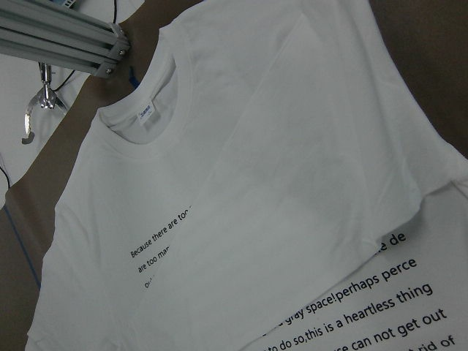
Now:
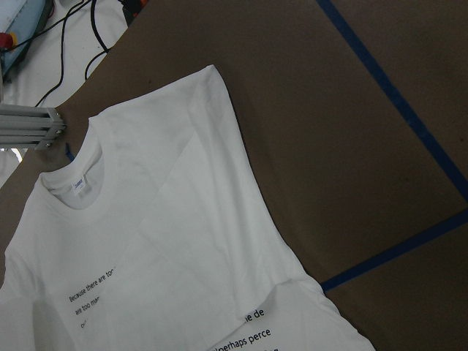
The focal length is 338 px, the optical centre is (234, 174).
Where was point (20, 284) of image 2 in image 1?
[72, 245]
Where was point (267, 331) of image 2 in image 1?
[410, 262]
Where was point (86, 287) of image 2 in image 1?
[152, 237]
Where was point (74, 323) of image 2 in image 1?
[136, 283]
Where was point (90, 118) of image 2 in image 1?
[161, 29]
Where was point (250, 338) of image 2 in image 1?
[384, 274]
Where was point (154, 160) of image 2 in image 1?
[243, 64]
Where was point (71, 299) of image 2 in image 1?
[133, 254]
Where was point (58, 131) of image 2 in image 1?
[122, 53]
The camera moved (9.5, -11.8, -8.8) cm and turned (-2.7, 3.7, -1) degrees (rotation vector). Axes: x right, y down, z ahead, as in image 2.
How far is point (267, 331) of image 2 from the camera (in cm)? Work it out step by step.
In image 1: (410, 262)
Lens distortion: small
Without the rotation = (410, 262) rotated by (2.7, -3.7, 1) degrees = (380, 246)
Disparity in x = 380 - 267 = 113 px
Pixels from centre = 380 - 234 = 146 px
Depth = (focal length × move right - pixels from centre × move ahead) / disparity = (338 × 9.5 - 146 × (-8.8)) / 113 = (3211 - (-1284.8)) / 113 = 4495.8 / 113 = 39.8 cm
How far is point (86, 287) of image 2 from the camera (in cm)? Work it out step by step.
In image 1: (152, 237)
Lens distortion: small
Without the rotation = (152, 237) rotated by (2.7, -3.7, 1) degrees = (128, 220)
Disparity in y = 220 - 287 = -67 px
Pixels from centre = 220 - 174 = 46 px
Depth = (focal length × move down - pixels from centre × move ahead) / disparity = (338 × (-11.8) - 46 × (-8.8)) / (-67) = (-3988.4 - (-404.8)) / (-67) = -3583.6 / (-67) = 53.5 cm
